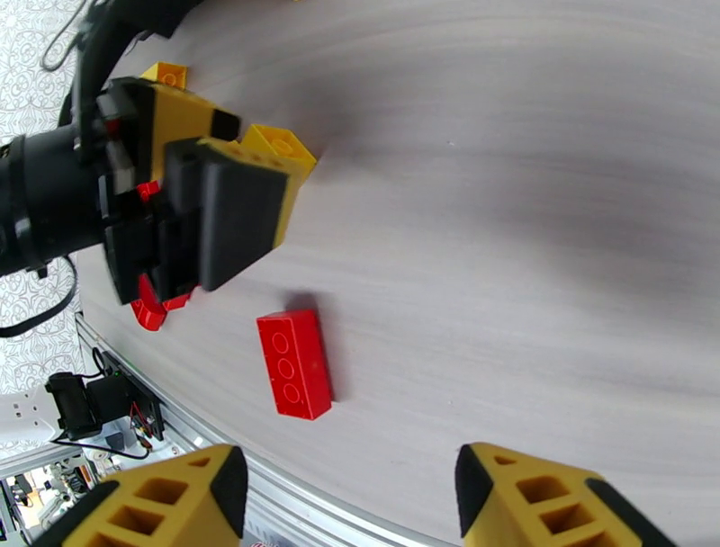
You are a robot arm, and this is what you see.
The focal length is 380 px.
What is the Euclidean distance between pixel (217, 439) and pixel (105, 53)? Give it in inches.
Roughly 13.4 inches in a straight line.
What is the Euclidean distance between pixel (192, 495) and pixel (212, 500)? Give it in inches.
Roughly 0.2 inches in a straight line.
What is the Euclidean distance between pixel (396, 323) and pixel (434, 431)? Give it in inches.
Roughly 2.6 inches in a straight line.
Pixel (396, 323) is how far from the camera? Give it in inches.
Approximately 7.8 inches.
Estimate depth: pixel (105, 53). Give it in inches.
3.7 inches.
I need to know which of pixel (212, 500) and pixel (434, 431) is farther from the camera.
Pixel (434, 431) is the more distant one.
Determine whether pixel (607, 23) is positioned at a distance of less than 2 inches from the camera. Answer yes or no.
no
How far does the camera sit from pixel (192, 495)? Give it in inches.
That's 2.4 inches.
